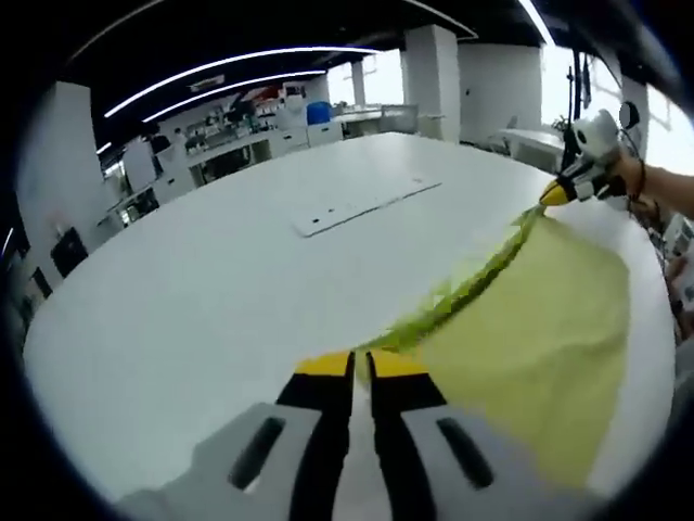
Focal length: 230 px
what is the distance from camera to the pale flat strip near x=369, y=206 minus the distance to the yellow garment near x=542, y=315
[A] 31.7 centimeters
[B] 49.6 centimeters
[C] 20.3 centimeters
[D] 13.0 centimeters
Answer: C
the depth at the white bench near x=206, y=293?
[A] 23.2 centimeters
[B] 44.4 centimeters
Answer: A
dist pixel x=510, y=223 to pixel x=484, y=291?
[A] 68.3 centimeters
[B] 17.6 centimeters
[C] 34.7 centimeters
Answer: B
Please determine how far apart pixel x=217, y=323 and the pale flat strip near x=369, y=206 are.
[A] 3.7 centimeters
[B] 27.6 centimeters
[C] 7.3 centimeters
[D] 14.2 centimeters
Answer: B
